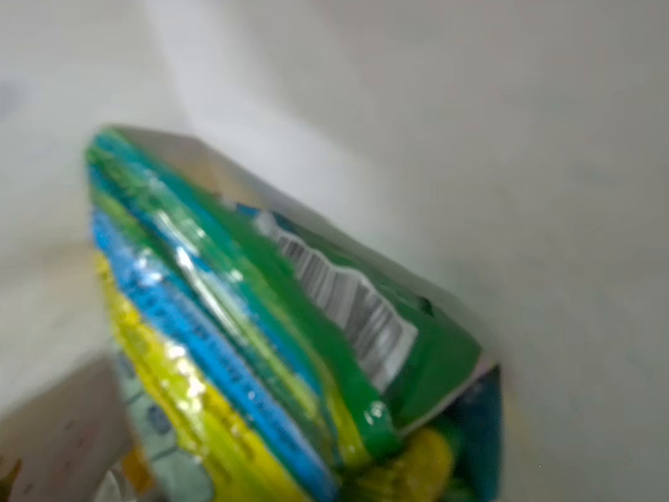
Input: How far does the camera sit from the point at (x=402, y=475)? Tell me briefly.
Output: Roughly 0.076 m from the viewpoint.
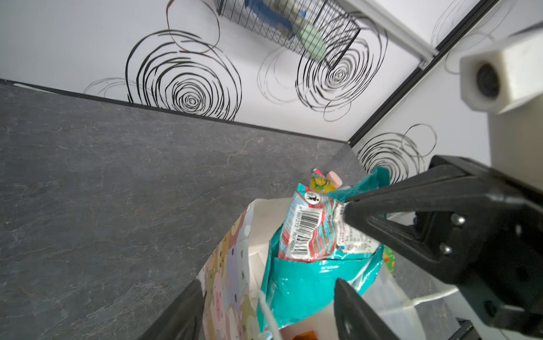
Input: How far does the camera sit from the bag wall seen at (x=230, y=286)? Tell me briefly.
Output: Roughly 0.160 m from the viewpoint.
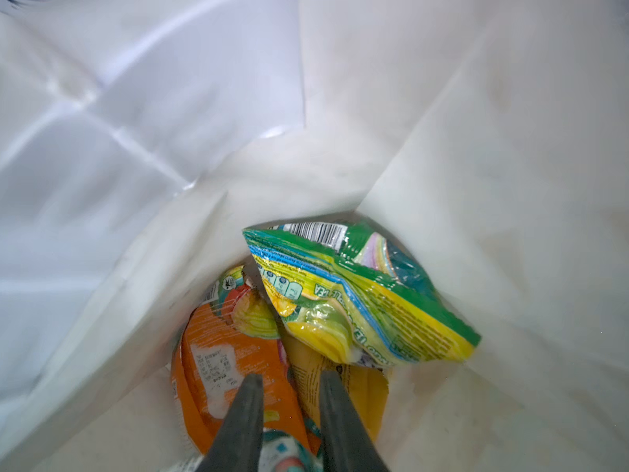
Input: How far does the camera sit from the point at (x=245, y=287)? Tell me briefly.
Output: Roughly 0.182 m from the viewpoint.
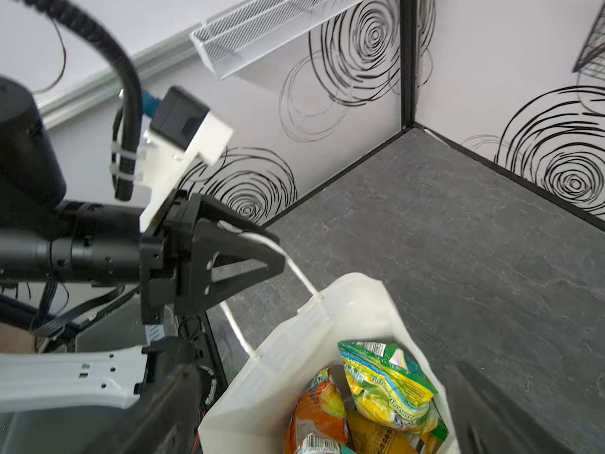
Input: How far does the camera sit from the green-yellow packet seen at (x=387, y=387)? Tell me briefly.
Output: Roughly 0.311 m from the viewpoint.
